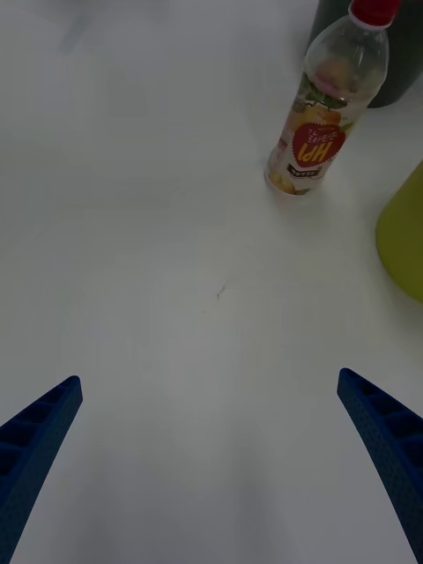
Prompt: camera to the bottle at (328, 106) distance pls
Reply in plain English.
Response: From the lens, the bottle at (328, 106) is about 28.5 cm away.

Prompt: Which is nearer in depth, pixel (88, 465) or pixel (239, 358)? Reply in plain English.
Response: Of pixel (88, 465) and pixel (239, 358), the one in front from the camera's view is pixel (88, 465).

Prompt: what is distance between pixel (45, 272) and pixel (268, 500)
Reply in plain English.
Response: The vector from pixel (45, 272) to pixel (268, 500) has a length of 28.8 cm.

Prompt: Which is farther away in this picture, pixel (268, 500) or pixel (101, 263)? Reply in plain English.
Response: Depth comparison of pixel (268, 500) and pixel (101, 263): the farther is pixel (101, 263).

